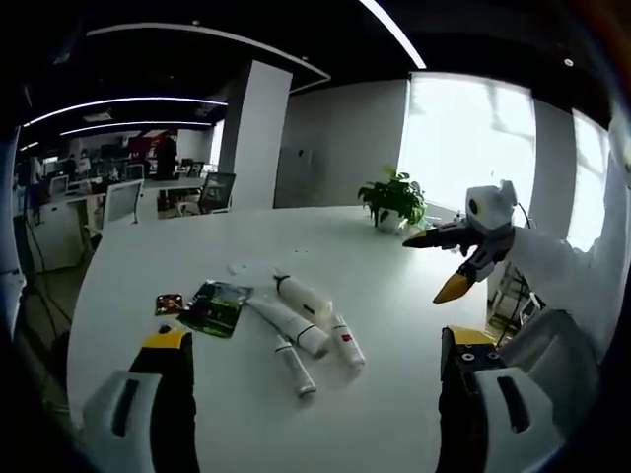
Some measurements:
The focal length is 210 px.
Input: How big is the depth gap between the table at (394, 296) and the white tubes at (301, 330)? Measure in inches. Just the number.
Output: 7.1
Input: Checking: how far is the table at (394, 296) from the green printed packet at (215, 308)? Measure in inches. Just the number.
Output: 16.6
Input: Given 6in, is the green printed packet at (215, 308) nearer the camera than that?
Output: no
